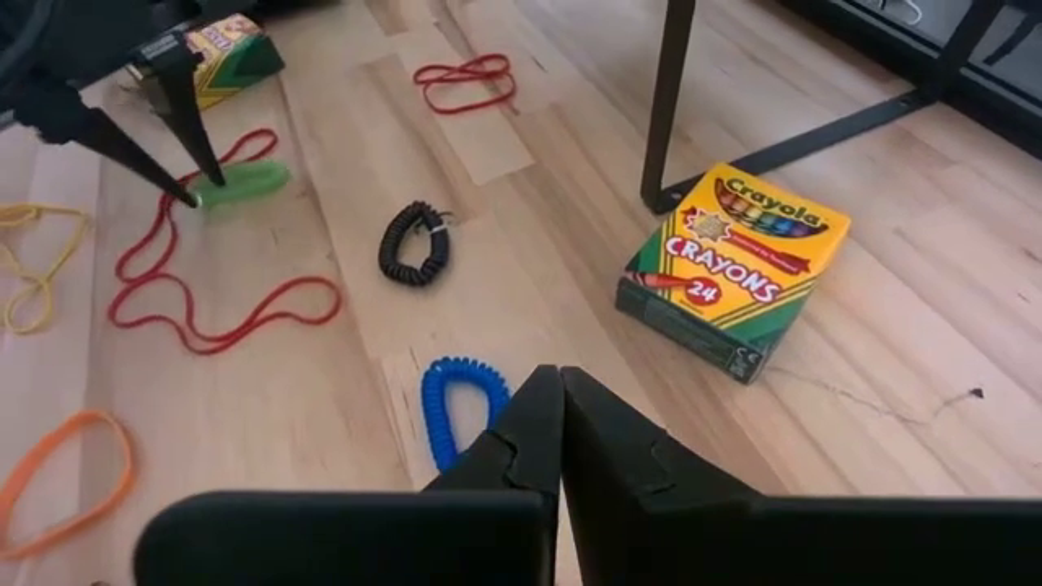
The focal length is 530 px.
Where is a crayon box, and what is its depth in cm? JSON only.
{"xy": [722, 275], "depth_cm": 23.9}
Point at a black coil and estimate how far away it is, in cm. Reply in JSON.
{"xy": [417, 277], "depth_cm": 28.1}
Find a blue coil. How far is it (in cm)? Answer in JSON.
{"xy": [450, 368], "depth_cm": 24.8}
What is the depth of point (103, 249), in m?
0.323
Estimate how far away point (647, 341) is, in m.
0.254
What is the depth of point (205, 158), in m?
0.321
